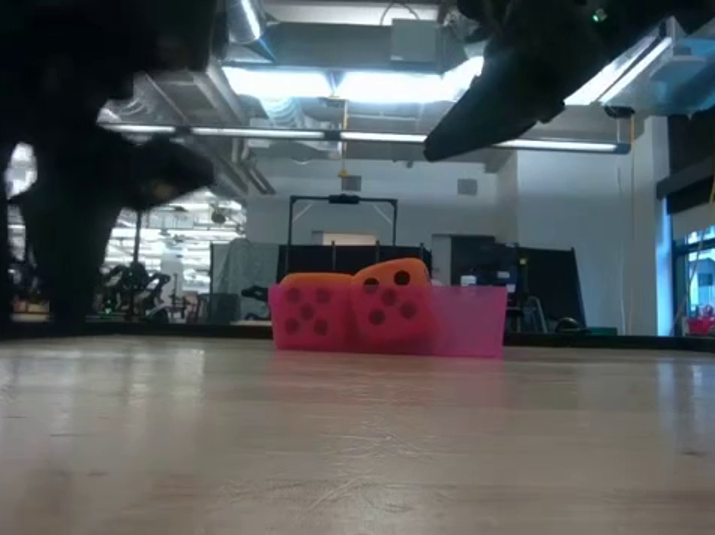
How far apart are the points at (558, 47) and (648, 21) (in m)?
0.12
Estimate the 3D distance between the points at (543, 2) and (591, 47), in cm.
3.5
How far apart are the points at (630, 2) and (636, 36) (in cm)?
2.5
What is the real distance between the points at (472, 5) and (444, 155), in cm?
10.7
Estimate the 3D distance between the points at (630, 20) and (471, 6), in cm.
10.8
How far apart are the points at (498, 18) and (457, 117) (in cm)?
9.1
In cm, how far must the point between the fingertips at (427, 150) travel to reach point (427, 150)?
2.3
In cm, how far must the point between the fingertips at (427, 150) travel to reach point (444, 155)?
2.7
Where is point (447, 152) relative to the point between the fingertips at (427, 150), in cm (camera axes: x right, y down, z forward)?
1.7, -0.4, 2.2
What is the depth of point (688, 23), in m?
0.35
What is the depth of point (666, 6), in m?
0.32
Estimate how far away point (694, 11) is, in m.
0.34
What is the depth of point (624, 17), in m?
0.32
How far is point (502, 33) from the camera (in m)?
0.37
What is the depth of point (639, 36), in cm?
33.4
